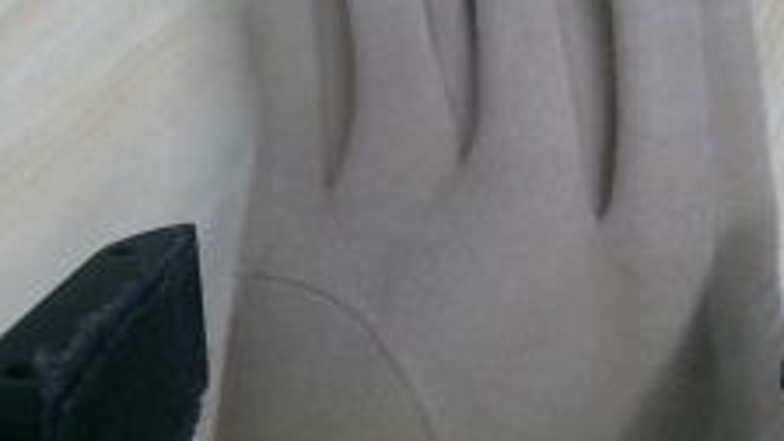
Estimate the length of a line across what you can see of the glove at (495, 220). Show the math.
Real size: about 8.6 cm
Opposite edges: (243, 220), (775, 220)
Size in the image = 775 - 243 = 532 px
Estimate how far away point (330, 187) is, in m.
0.12
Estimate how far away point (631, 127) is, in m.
0.12
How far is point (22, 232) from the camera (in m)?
0.14
